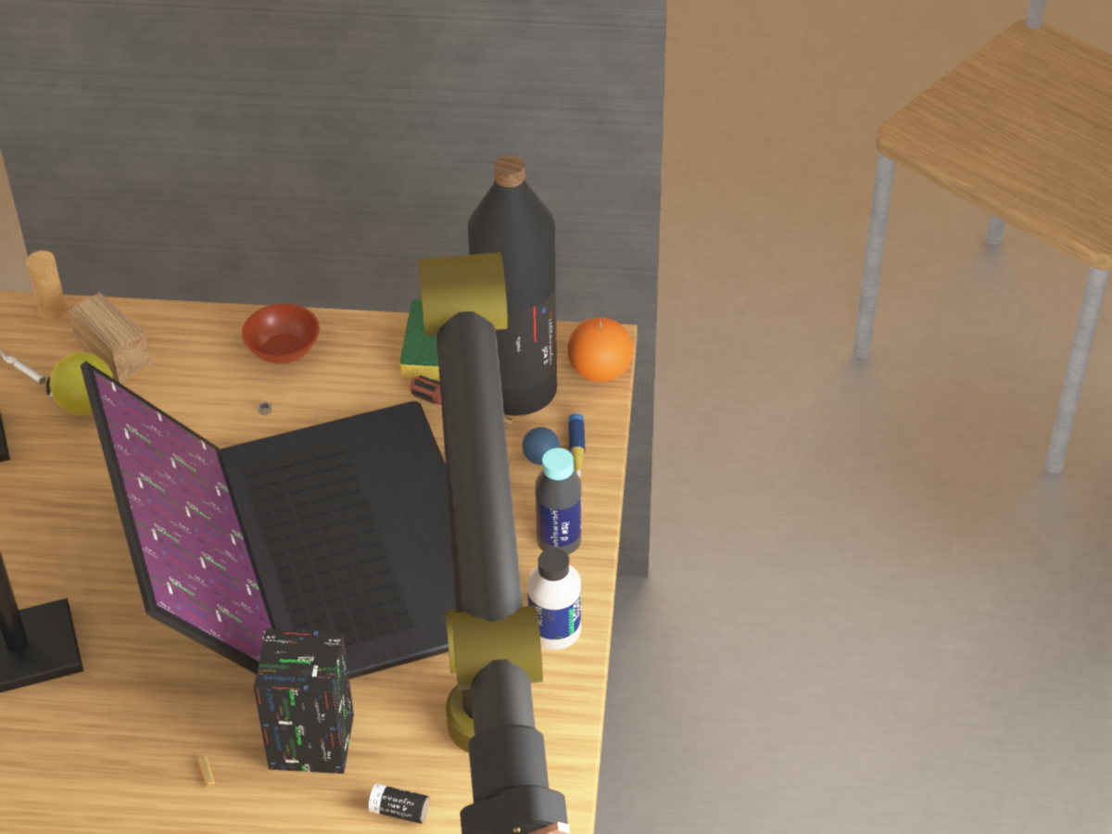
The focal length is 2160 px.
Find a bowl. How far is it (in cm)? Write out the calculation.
Location: (281, 333)
Edges: (242, 334), (318, 334)
Apparent span = 318 - 242 = 76 px
Real span ≈ 8.3 cm
Distance from the camera = focal length · real span / apparent span = 2160 · 8.3 / 76 = 235.9 cm
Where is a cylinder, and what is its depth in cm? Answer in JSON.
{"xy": [46, 284], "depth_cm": 238.3}
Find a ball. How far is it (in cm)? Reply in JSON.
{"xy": [538, 444], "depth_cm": 223.4}
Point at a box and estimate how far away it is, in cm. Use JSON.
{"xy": [304, 701], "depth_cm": 191.8}
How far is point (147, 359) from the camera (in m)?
2.36
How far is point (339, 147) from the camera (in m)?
2.70
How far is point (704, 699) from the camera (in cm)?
310.7
